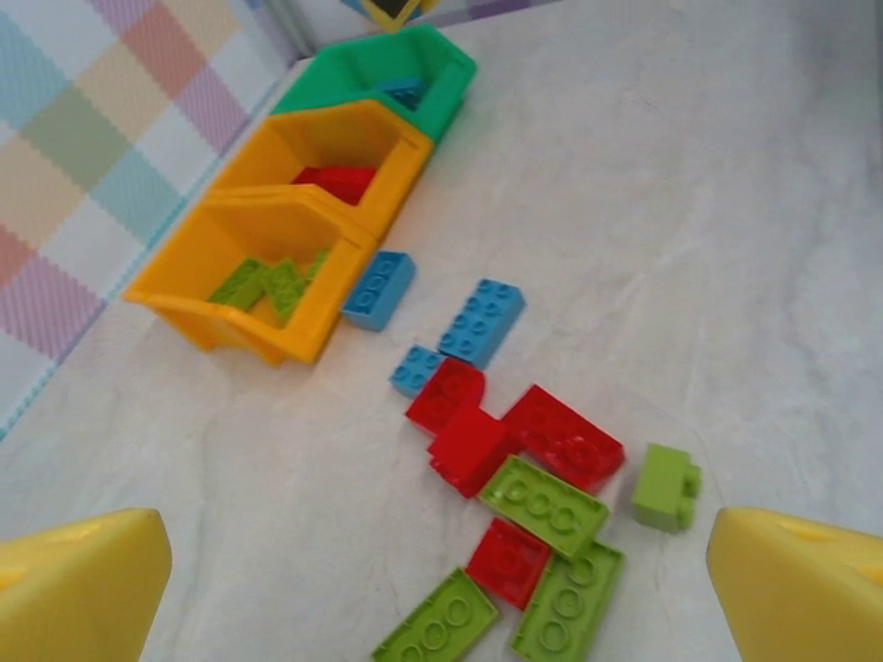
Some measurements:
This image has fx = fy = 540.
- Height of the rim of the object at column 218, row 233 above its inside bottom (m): 0.075
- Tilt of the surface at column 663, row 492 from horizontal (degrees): 2
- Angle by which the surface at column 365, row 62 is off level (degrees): 85
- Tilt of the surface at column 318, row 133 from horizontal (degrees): 88
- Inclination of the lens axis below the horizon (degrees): 47
